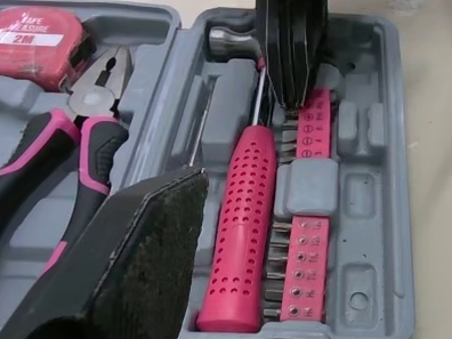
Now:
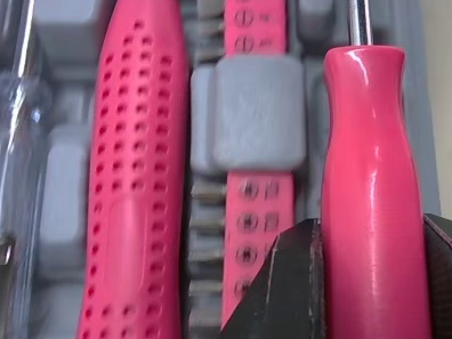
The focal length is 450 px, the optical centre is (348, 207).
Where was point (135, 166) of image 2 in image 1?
[245, 209]
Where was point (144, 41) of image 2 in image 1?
[255, 151]
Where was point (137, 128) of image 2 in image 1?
[248, 191]
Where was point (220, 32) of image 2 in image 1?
[294, 148]
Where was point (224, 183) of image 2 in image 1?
[290, 222]
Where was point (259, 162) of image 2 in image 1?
[311, 209]
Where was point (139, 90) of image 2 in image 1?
[251, 174]
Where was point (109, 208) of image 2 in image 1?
[230, 230]
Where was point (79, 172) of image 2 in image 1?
[214, 216]
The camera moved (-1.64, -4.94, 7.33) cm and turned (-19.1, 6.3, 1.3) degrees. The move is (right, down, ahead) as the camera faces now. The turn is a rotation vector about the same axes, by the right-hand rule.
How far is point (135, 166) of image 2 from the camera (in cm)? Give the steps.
Match in image 1: (245, 209)
Lens distortion: small
Corrected for the turn = (245, 209) rotated by (19.1, -6.3, -1.3) degrees = (182, 54)
Shift in y = 54 - 166 = -112 px
Pixels from centre = 54 - 207 = -153 px
Depth = (focal length * move down - pixels from centre * move ahead) / shift = (450 * (-4.94) - (-153) * 7.33) / (-112) = (-2223 - (-1121.49)) / (-112) = -1101.51 / (-112) = 9.8 cm
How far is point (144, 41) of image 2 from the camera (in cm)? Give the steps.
Match in image 1: (255, 151)
Lens distortion: small
Corrected for the turn = (255, 151) rotated by (19.1, -6.3, -1.3) degrees = (185, -16)
Shift in y = -16 - 41 = -57 px
Pixels from centre = -16 - 207 = -223 px
Depth = (focal length * move down - pixels from centre * move ahead) / shift = (450 * (-4.94) - (-223) * 7.33) / (-57) = (-2223 - (-1634.59)) / (-57) = -588.41 / (-57) = 10.3 cm
